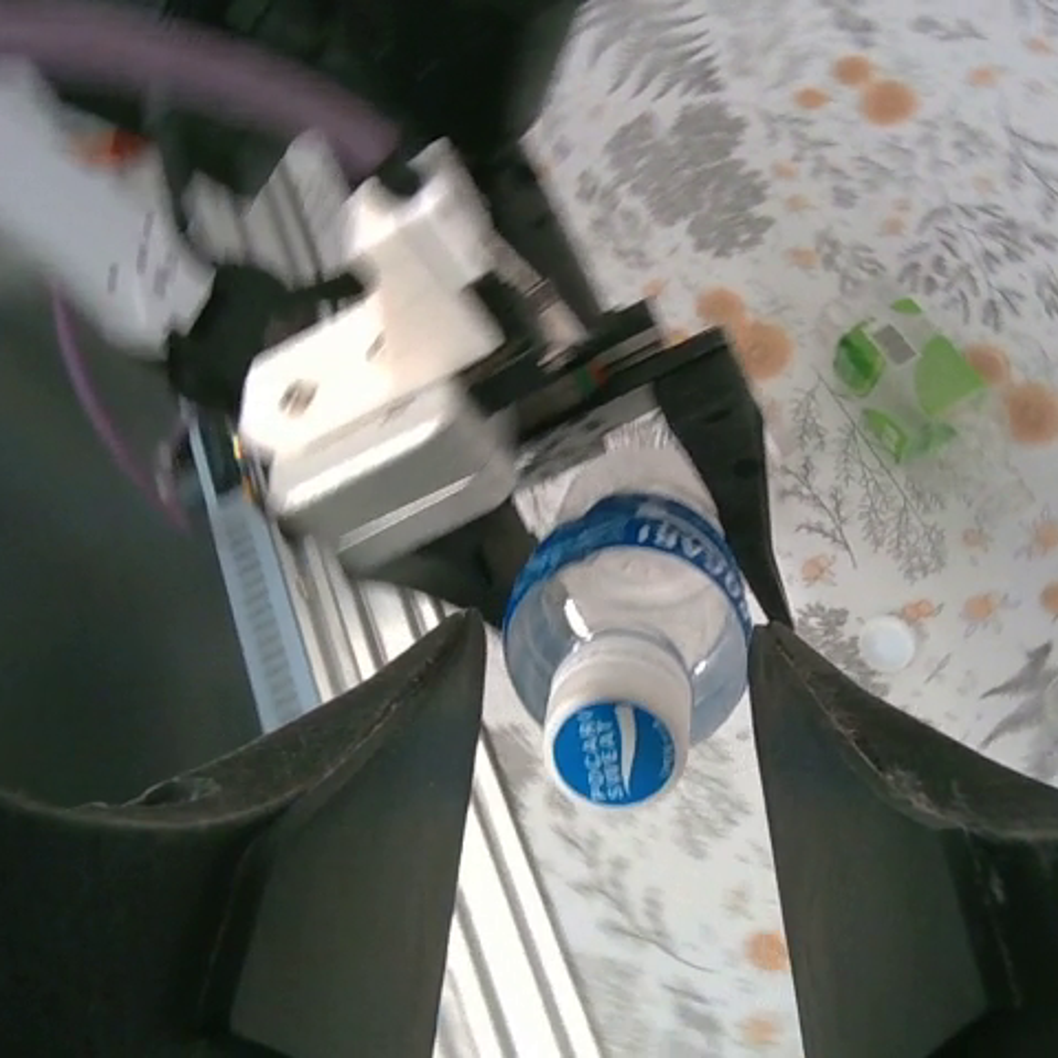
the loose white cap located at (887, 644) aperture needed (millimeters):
32
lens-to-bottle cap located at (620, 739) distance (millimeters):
170
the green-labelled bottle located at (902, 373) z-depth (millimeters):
487
